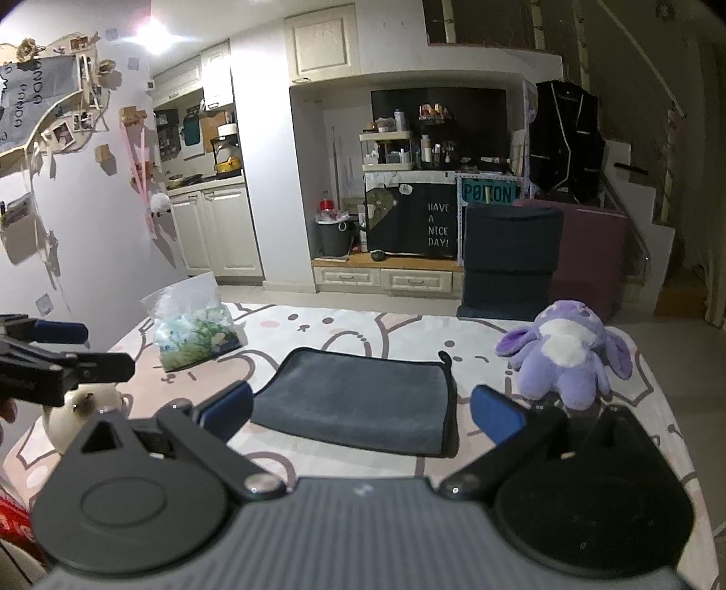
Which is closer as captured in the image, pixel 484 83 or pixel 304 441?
pixel 304 441

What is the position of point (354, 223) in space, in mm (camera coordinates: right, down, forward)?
(-64, -622, 2437)

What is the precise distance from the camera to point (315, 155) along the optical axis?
2.277 m

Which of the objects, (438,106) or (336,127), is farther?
(336,127)

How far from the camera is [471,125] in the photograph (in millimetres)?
2031

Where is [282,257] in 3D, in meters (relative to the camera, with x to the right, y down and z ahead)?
(-0.609, -0.385, 2.482)

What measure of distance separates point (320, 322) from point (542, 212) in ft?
3.025

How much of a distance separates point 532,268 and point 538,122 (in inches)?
39.45

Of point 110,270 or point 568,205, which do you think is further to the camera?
point 568,205

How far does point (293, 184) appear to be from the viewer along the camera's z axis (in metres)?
2.156

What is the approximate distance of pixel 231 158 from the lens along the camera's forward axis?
2245 mm

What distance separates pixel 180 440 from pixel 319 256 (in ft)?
8.035

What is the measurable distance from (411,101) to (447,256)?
114.7 cm

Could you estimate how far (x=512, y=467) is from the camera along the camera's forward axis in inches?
2.44

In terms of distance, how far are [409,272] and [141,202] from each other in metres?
1.692

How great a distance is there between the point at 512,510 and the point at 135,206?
53.66 inches

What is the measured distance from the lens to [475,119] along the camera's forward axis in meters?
2.002

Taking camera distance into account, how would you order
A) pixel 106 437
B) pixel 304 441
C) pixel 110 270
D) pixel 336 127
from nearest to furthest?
pixel 106 437, pixel 304 441, pixel 110 270, pixel 336 127

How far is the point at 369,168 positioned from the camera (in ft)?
6.805

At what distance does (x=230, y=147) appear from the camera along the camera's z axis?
237.9cm

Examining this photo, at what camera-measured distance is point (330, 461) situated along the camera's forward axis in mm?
419

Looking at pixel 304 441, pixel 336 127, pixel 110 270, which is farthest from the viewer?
pixel 336 127

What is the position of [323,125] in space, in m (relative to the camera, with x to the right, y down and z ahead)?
(-0.299, -1.406, 2.310)
